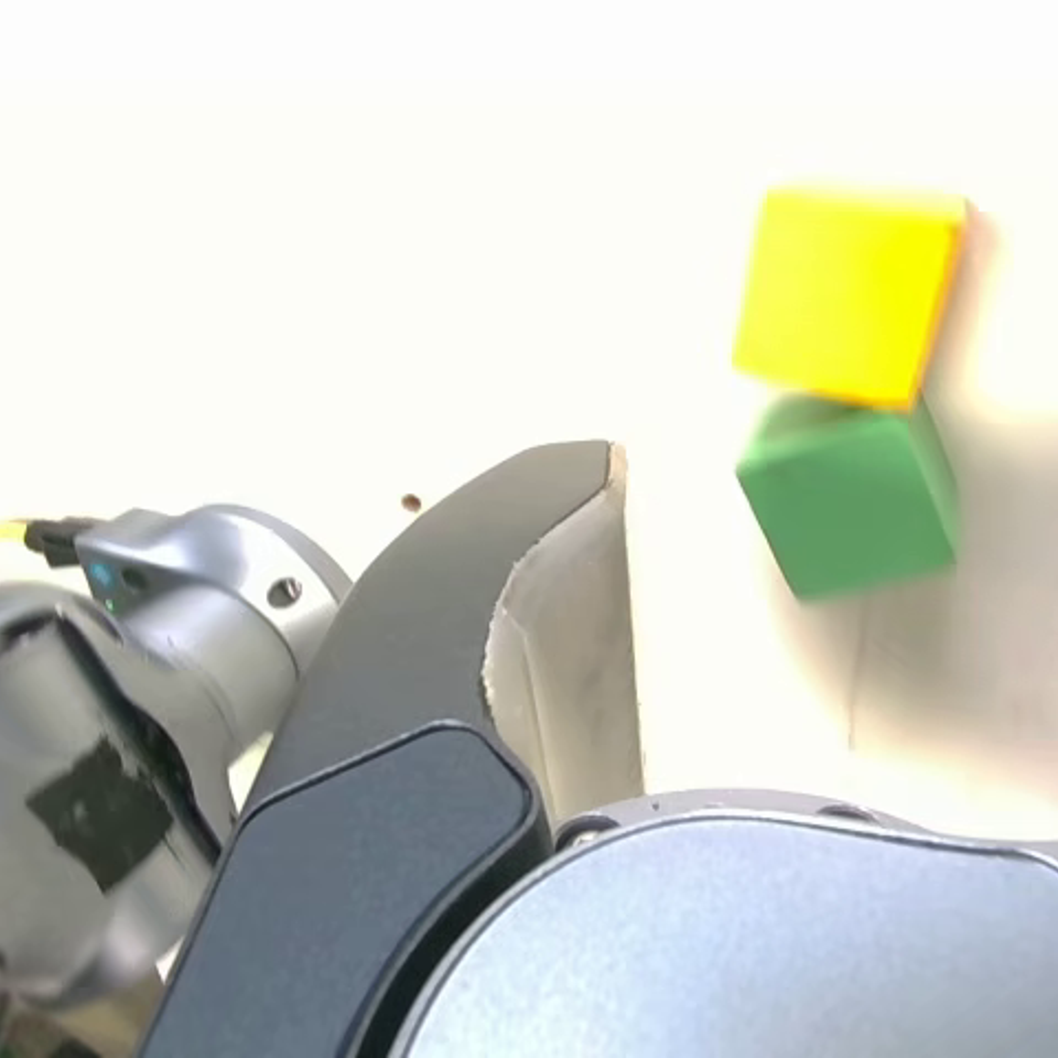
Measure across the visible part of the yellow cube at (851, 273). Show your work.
Real span ~ 4.1 cm
Endpoints: (829, 394), (866, 195)
Span in pixels = sqrt((866 - 829)**2 + (394 - 195)**2) = 202 px
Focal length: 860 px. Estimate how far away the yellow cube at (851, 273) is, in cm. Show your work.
Distance from the camera = focal length * real span / span in pixels = 860 * 4.1 / 202 = 17.5 cm
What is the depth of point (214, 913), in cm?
6.3
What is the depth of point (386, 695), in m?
0.078
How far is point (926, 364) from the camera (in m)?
0.217
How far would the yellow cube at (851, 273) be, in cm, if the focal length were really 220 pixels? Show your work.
Distance from the camera = focal length * real span / span in pixels = 220 * 4.1 / 202 = 4.5 cm
